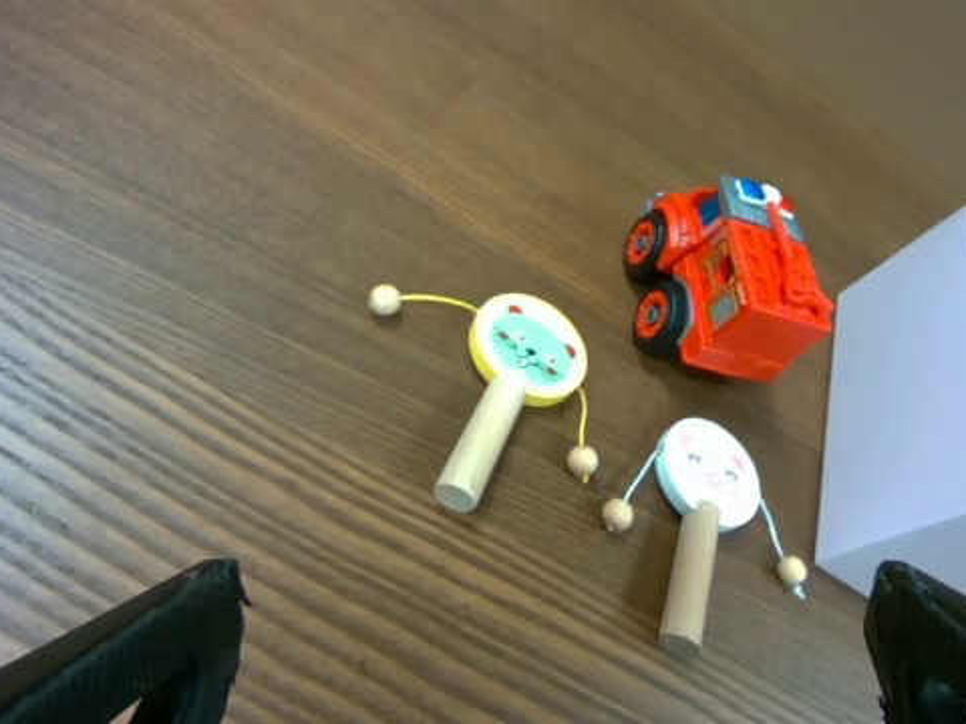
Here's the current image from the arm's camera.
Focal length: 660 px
**How wide does the hand have to open to take the red toy car located at (733, 308) in centimeters?**
7.1 centimeters

**which is deeper the red toy car located at (733, 308) or the handle located at (465, 473)**
The red toy car

